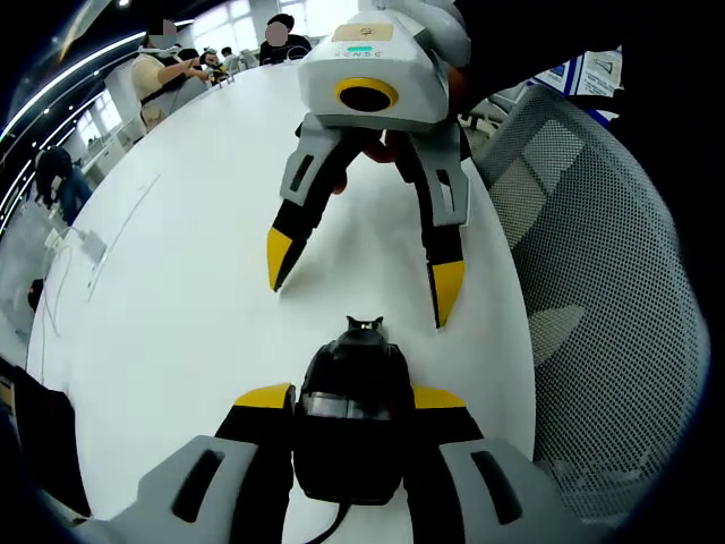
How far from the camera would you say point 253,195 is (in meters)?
0.263

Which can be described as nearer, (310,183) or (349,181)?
(310,183)

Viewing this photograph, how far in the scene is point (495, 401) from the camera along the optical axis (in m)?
0.138

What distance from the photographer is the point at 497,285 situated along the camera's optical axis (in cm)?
18.6

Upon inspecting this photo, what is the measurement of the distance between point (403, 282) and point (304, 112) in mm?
423

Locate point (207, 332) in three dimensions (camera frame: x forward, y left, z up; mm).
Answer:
(176, 130, -49)

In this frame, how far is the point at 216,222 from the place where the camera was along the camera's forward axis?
0.245 meters

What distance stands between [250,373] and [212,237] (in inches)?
6.33

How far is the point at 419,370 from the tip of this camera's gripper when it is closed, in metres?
0.058

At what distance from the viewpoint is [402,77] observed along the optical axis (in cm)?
7.0

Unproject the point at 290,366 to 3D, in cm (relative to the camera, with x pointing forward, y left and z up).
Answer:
(16.2, 4.9, -6.6)

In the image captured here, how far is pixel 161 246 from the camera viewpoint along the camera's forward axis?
23.6cm

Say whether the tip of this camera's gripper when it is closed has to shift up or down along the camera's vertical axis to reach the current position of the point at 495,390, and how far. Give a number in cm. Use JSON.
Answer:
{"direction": "down", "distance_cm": 2.6}

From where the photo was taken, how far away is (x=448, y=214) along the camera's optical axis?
13.6 cm

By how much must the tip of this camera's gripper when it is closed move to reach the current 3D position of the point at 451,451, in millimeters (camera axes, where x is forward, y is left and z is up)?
(-62, -24, 6)

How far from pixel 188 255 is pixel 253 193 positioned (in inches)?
4.30

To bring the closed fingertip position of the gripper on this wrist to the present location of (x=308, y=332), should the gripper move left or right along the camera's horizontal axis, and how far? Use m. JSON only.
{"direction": "left", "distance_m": 0.040}

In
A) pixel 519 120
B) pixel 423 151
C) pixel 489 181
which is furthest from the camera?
pixel 489 181

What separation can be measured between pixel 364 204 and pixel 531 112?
0.802 feet

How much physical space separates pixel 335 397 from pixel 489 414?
0.132 metres

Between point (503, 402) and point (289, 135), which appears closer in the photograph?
point (503, 402)

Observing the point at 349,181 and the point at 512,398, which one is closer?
the point at 512,398

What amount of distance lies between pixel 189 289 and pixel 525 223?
0.358 metres

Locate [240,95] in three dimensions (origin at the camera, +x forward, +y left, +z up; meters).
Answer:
(0.604, 0.418, 0.646)

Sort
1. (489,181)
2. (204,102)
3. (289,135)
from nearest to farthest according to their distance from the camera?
1. (489,181)
2. (289,135)
3. (204,102)

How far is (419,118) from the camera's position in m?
0.098

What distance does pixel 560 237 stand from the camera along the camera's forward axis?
0.166 m
